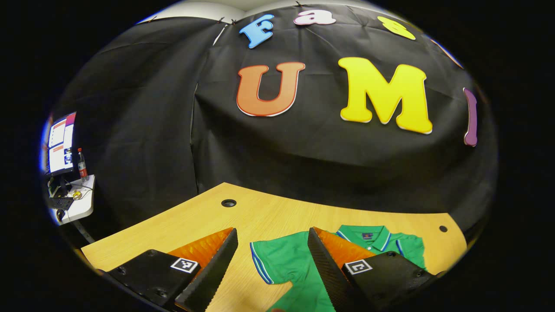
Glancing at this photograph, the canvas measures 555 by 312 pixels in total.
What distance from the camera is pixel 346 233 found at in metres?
0.29

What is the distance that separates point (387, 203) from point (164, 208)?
1.18m

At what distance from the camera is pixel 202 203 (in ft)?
1.32

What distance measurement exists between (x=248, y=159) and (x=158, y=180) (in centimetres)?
55.8

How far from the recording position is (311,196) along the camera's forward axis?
55.5cm

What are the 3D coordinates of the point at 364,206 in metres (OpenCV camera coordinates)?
(0.370, 0.237, 0.472)

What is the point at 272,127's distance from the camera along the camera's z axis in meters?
0.56

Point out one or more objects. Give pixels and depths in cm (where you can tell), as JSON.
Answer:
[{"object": "monitor", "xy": [58, 147]}, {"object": "bottle", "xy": [81, 162]}, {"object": "small white side table", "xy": [78, 203]}, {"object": "green polo shirt", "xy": [282, 262], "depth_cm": 21.1}, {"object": "wooden table", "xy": [260, 216], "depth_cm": 38.6}]

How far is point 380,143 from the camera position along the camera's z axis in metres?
0.40

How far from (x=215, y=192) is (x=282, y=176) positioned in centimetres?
28.9

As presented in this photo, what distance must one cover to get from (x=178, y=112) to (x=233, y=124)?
1.211 ft

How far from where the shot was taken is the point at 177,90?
552mm

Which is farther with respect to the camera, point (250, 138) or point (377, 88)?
point (250, 138)

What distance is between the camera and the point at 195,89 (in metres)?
0.65

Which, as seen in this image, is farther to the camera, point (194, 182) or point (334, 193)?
point (194, 182)

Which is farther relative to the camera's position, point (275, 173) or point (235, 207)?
point (275, 173)

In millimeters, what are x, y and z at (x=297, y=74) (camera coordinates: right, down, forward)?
(86, -402, 485)

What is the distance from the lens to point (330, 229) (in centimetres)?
33.5
